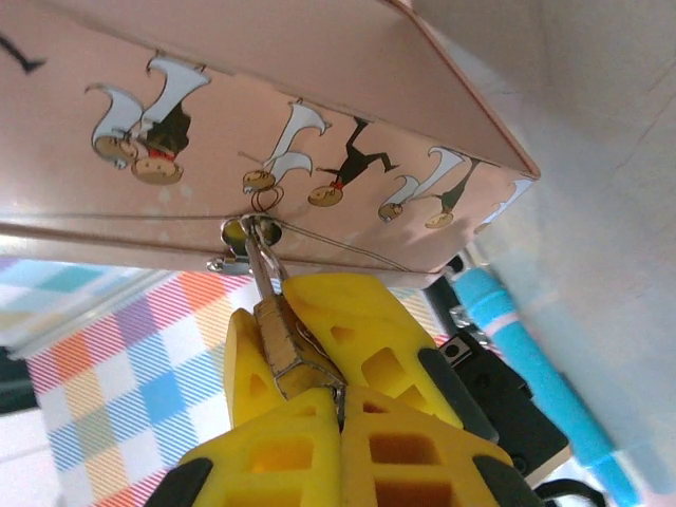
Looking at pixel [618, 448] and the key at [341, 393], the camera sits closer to the key at [341, 393].
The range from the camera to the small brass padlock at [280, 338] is 0.096 m.
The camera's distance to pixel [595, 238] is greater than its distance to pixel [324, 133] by 0.073 m.
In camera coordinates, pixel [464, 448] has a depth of 0.064 m.
